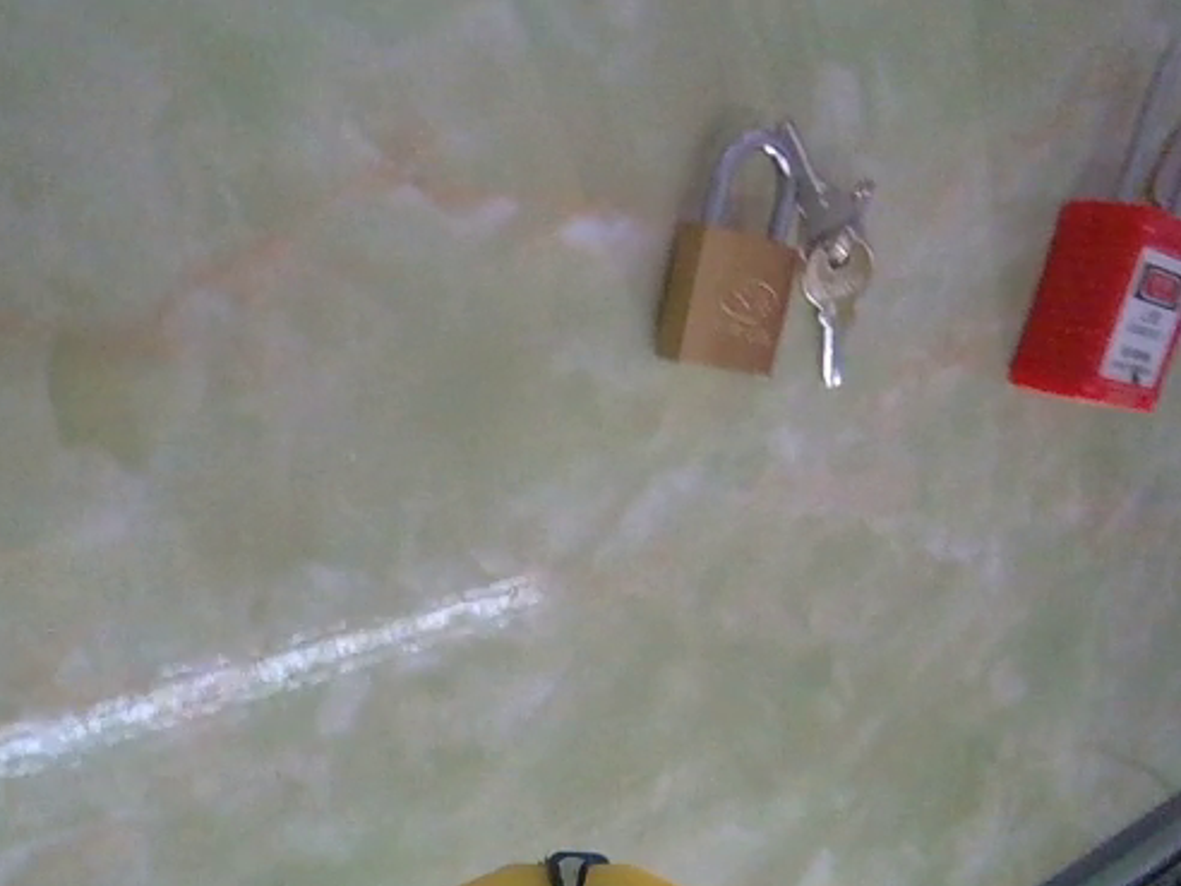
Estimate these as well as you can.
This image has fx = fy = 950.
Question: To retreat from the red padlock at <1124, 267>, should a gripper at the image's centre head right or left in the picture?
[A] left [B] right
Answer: A

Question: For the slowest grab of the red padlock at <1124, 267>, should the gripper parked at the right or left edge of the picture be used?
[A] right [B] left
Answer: B

